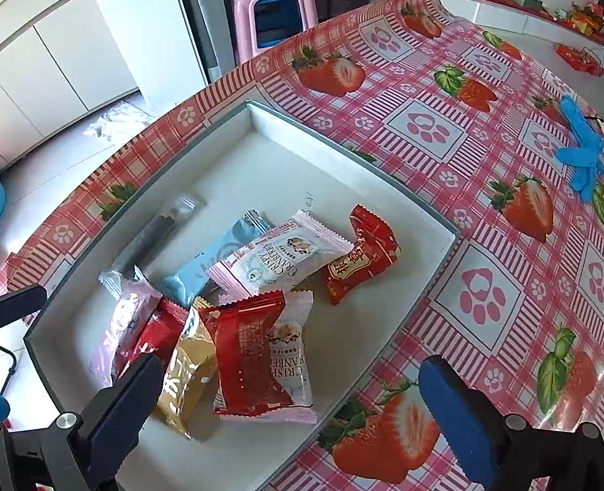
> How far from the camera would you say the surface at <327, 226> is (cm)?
around 23.0 cm
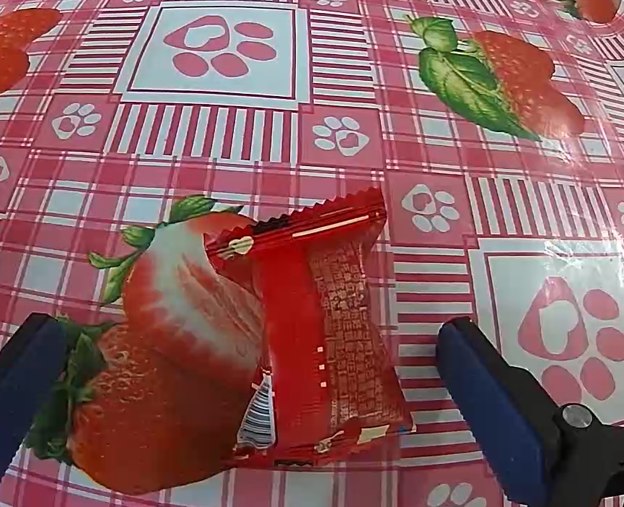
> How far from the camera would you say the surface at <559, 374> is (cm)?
around 12.0 cm
